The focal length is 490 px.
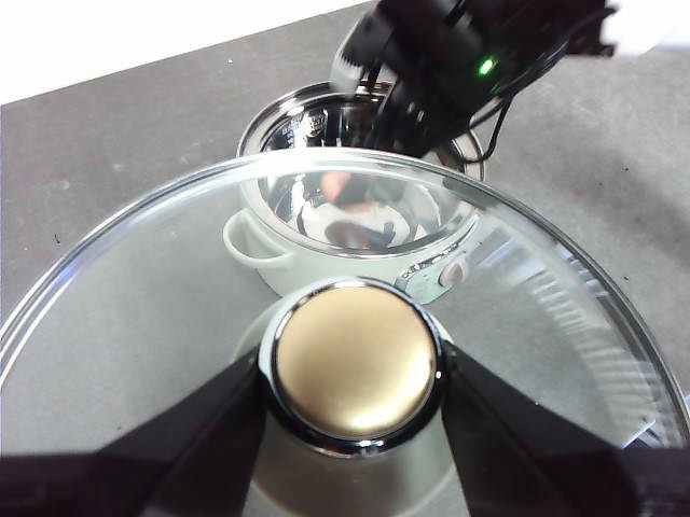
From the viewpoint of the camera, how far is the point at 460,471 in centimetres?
10.8

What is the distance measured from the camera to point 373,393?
0.332 ft

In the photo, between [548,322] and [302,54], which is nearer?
[548,322]

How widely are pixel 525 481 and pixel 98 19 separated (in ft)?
2.616

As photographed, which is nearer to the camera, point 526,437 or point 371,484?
point 526,437

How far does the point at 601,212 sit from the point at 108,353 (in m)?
0.588

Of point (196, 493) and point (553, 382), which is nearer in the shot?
point (196, 493)

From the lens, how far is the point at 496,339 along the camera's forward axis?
1.663 ft

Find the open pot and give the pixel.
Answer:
[323, 253]

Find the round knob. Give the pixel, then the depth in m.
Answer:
[354, 366], 0.104 m

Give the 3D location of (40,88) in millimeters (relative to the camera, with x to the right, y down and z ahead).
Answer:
(-447, -245, 703)

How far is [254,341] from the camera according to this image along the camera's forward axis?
0.137 m

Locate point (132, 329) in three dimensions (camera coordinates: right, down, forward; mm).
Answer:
(-225, 71, 501)

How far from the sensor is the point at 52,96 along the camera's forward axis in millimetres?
708

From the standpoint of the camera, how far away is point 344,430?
9.7 centimetres

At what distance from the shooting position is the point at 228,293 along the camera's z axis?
52.6 centimetres

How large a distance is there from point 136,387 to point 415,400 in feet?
1.431

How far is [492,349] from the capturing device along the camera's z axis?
1.643 feet

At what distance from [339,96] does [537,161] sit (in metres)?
0.302

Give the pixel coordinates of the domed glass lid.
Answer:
[162, 280]
